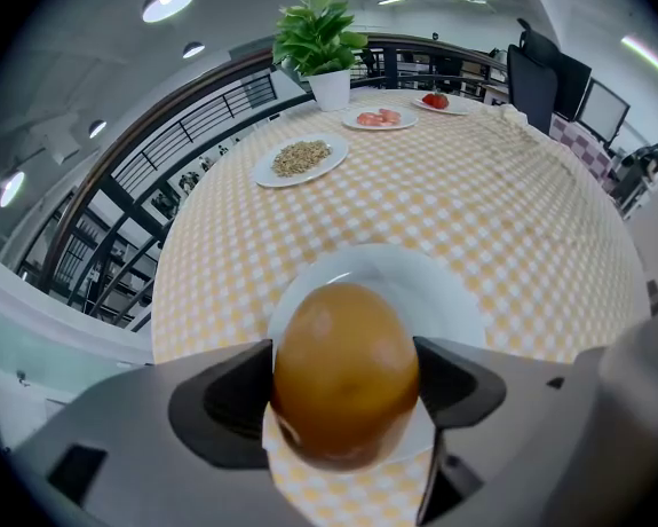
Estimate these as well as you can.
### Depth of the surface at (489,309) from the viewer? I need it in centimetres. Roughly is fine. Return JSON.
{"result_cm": 10}

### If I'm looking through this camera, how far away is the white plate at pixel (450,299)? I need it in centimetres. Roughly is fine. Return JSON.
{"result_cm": 11}

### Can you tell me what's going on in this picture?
A gripper holds a rounded orange-brown object above a plate on a checkered tablecloth, with more plates of food and a potted plant farther back.

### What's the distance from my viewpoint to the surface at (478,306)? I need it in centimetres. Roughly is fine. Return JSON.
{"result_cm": 10}

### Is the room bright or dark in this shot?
Bright, with ceiling lights on

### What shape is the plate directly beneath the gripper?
It is round.

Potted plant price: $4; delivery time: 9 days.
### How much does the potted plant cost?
The potted plant costs $4.

